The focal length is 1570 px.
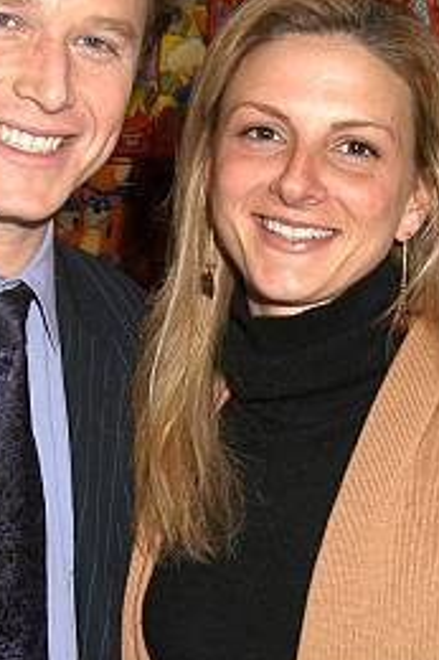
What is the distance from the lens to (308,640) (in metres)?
1.50

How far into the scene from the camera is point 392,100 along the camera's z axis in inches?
65.8

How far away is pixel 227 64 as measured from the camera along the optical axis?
1762mm

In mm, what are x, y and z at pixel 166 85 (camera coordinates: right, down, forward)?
(-96, -436, 2863)

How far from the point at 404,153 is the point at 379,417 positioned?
30 centimetres

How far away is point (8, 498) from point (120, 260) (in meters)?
1.69

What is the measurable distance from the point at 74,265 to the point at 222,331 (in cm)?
23

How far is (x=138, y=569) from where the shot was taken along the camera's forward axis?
1667 millimetres

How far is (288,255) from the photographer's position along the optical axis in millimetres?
1654

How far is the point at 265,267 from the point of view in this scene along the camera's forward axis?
1.66m

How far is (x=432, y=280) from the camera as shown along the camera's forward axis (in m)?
1.70

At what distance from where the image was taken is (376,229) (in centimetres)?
166

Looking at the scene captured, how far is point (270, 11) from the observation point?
1.71m

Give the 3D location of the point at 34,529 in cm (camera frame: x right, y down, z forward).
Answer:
(-18, 20, 153)

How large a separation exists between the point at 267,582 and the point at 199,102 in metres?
0.57

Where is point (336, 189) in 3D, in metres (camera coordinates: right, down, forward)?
(0.12, -0.14, 1.63)

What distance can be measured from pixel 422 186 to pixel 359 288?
142 millimetres

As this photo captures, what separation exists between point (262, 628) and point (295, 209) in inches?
17.0
